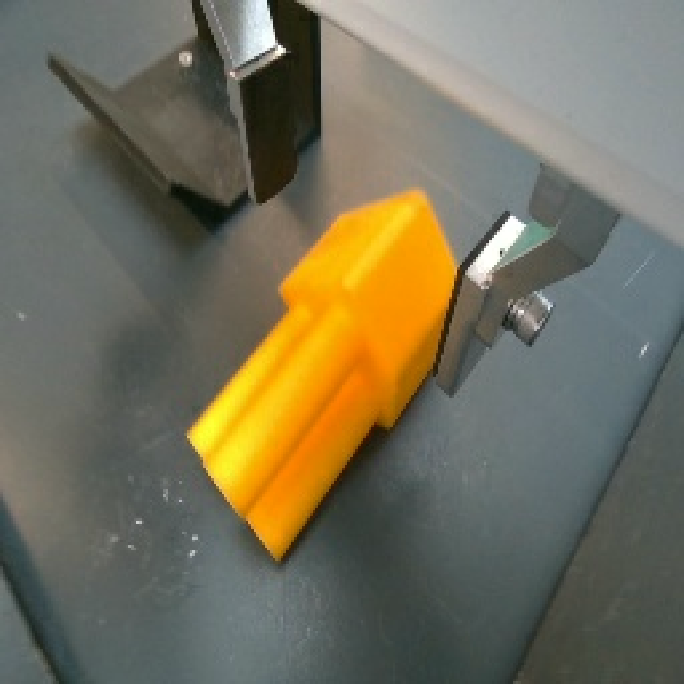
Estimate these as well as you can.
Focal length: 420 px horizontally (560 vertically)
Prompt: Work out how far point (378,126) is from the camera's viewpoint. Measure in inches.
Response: I'd estimate 10.5 inches.

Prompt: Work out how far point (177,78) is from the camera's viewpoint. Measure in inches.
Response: I'd estimate 10.9 inches.

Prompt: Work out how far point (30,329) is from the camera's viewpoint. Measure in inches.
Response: I'd estimate 8.1 inches.

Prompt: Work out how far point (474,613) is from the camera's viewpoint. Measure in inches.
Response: I'd estimate 6.1 inches.

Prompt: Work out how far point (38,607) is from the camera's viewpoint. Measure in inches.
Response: I'd estimate 6.1 inches.

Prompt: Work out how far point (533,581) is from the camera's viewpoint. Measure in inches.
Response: I'd estimate 6.2 inches.

